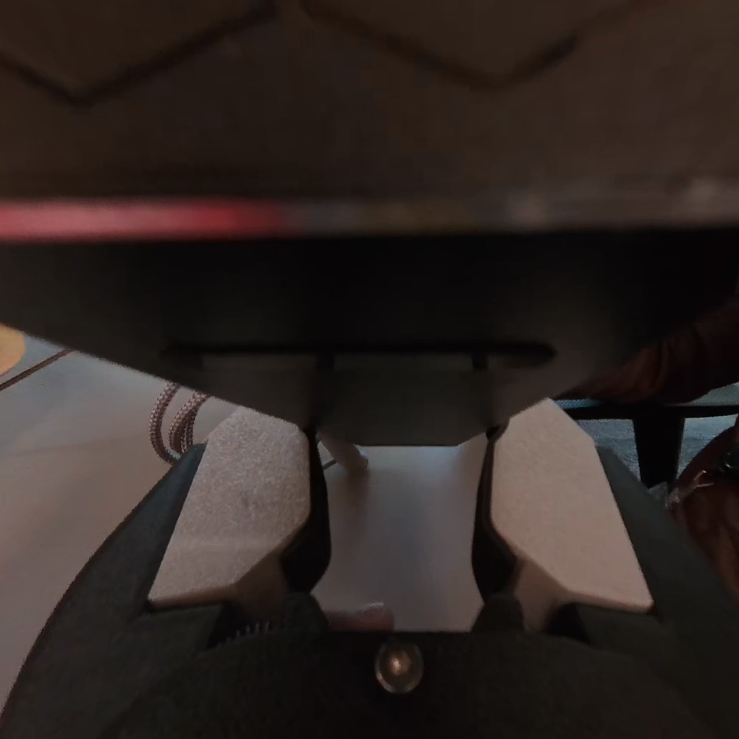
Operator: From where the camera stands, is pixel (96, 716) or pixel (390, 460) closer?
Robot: pixel (96, 716)
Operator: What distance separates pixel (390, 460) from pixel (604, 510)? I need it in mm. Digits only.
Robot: 223
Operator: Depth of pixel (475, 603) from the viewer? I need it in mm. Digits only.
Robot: 183
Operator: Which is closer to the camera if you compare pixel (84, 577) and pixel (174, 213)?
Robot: pixel (174, 213)
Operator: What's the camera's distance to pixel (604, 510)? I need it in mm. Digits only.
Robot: 69
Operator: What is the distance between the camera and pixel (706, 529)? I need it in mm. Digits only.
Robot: 230
